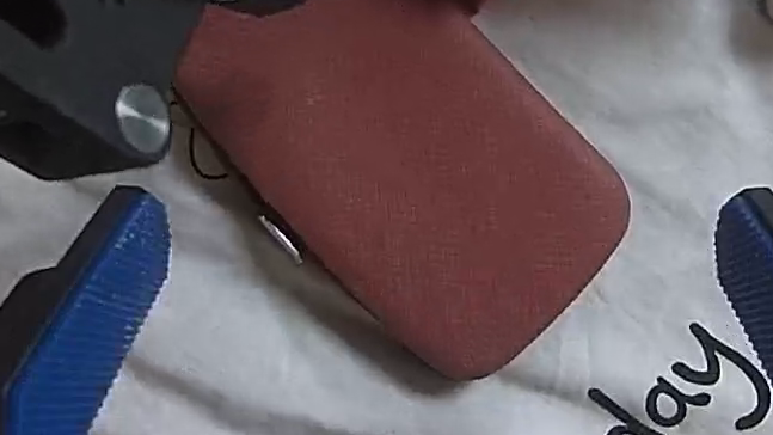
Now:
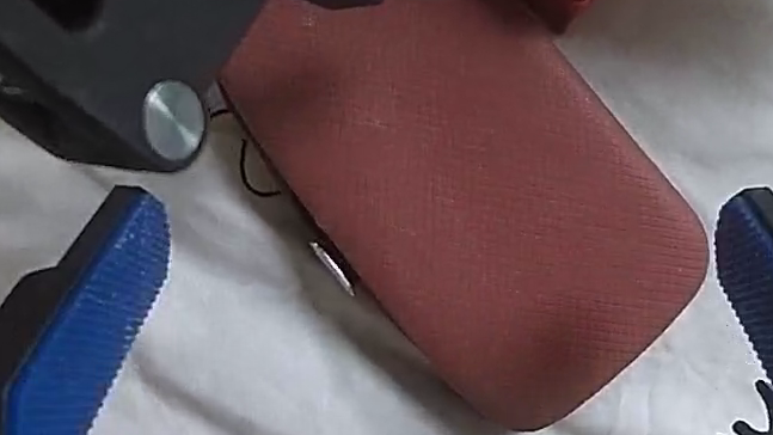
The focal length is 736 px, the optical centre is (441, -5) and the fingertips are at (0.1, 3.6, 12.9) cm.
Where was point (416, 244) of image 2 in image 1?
[356, 212]
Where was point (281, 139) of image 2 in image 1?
[226, 126]
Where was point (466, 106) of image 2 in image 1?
[393, 84]
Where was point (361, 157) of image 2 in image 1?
[299, 137]
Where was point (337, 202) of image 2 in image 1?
[281, 180]
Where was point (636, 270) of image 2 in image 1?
[566, 225]
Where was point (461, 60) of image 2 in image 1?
[385, 43]
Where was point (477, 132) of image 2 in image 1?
[405, 107]
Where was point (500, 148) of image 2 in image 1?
[426, 120]
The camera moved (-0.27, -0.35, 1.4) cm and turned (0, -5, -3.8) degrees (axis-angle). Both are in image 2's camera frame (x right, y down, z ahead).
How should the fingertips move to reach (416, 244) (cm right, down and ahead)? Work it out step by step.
Match in image 1: (356, 212)
Lens distortion: too large to triangulate
Depth ≈ 13.4 cm
Right of the camera ≈ -0.5 cm
Down from the camera ≈ 4.7 cm
From the fingertips = (right, down, depth) - fingertips = (-0.5, 4.7, 13.4) - (0.1, 3.6, 12.9) = (-0.6, 1.1, 0.5) cm
Would closing now pinch that exact spot? maybe
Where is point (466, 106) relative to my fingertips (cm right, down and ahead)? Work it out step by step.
Match in image 1: (393, 84)
Lens distortion: too large to triangulate
Depth ≈ 14.4 cm
Right of the camera = (x - centre x) × depth / focal length = (466 - 441) × 14.4 / 736 = 0.5 cm
Down from the camera = (y - centre y) × depth / focal length = (106 - (-5)) × 14.4 / 736 = 2.2 cm
From the fingertips = (right, down, depth) - fingertips = (0.5, 2.2, 14.4) - (0.1, 3.6, 12.9) = (0.4, -1.4, 1.5) cm
Would closing now pinch that exact spot? no
